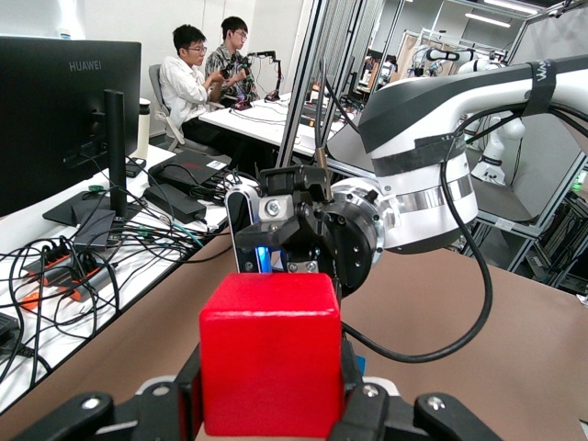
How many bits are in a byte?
Eight bits

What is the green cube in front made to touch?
The cube is red, not green.

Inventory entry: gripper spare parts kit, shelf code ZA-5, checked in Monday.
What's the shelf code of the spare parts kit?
The shelf code is ZA-5.

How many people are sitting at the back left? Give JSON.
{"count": 2}

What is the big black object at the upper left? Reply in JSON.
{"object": "computer monitor"}

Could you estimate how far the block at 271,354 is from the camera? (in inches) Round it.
5in.

